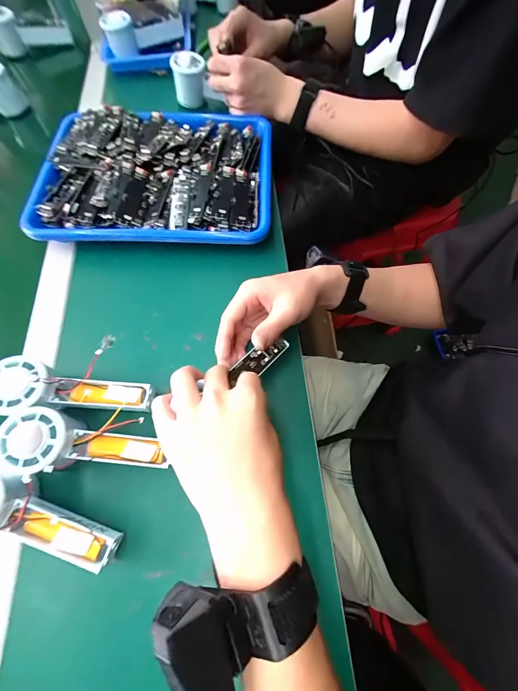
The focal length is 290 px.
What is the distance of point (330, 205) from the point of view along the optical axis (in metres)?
0.574

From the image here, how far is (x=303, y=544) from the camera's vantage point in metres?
0.294

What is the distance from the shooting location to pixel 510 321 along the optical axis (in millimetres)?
249

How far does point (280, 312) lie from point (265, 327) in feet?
0.071

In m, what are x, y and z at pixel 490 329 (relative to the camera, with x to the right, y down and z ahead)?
(0.218, -0.015, 0.271)

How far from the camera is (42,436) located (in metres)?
0.260

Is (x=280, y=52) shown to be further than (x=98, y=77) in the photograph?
No

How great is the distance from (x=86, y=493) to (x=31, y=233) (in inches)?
13.26

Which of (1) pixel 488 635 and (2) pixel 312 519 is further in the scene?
(2) pixel 312 519

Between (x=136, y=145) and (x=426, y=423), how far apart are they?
548 millimetres

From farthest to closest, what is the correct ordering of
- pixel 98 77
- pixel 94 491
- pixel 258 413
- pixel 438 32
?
pixel 98 77
pixel 438 32
pixel 94 491
pixel 258 413

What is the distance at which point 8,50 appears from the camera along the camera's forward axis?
60.4cm

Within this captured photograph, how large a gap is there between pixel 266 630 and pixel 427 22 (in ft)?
2.177

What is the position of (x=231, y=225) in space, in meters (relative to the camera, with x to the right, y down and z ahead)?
(-0.038, -0.164, 0.395)

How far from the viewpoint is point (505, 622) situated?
19.9cm

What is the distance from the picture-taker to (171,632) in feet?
0.457

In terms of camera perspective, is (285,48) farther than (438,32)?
Yes

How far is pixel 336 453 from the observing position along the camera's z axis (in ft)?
1.436

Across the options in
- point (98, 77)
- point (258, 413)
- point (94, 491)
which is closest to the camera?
point (258, 413)

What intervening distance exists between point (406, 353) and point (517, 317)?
60.5 centimetres

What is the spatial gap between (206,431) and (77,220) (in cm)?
36.3

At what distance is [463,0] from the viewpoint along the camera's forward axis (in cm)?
32.9

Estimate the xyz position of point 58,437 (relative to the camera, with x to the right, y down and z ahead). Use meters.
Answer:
(-0.182, 0.083, 0.263)
